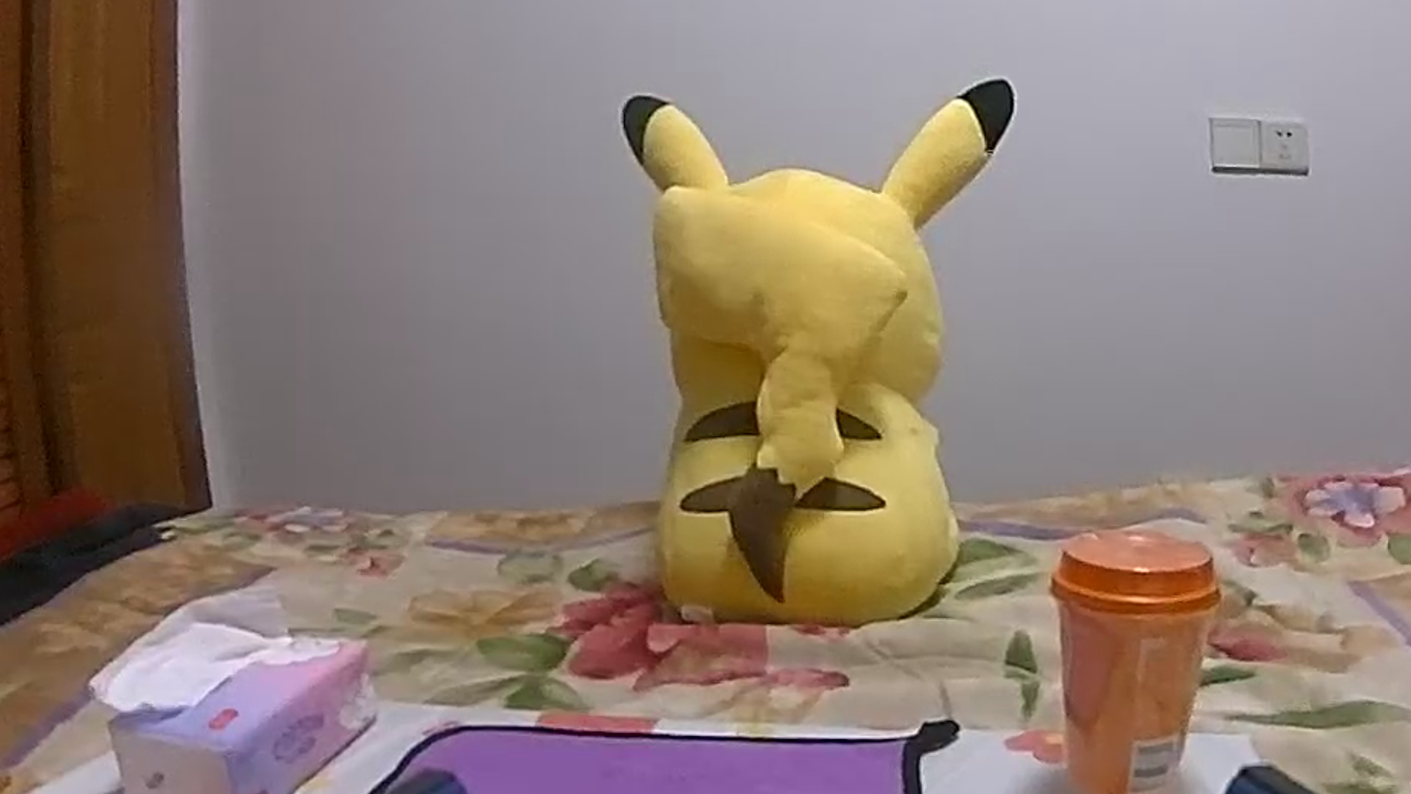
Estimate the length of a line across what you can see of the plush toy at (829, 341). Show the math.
True size ≈ 34.6 cm
Edge pixels: (821, 175), (843, 623)
Size in the image = sqrt((843 - 821)^2 + (623 - 175)^2) = 449 px
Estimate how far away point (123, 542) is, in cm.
95.6
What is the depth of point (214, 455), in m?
1.96
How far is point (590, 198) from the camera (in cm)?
178.6
